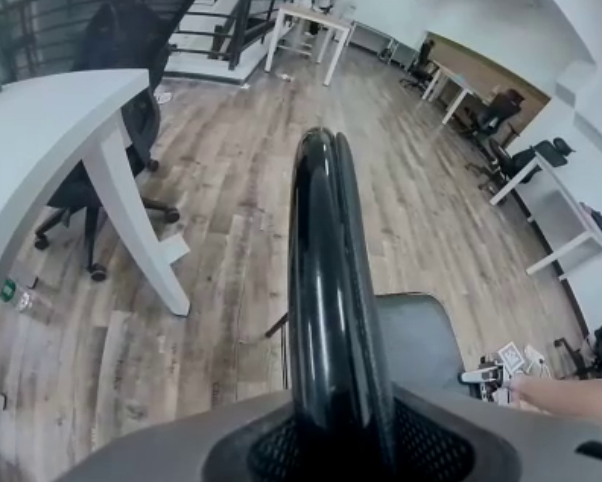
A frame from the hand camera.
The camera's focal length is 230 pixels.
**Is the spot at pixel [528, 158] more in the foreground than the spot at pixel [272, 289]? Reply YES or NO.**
NO

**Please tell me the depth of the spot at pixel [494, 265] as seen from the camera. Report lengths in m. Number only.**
1.41

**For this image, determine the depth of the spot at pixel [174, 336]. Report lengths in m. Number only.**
0.78

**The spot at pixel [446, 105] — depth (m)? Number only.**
3.77

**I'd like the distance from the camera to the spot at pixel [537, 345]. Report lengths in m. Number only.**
1.01

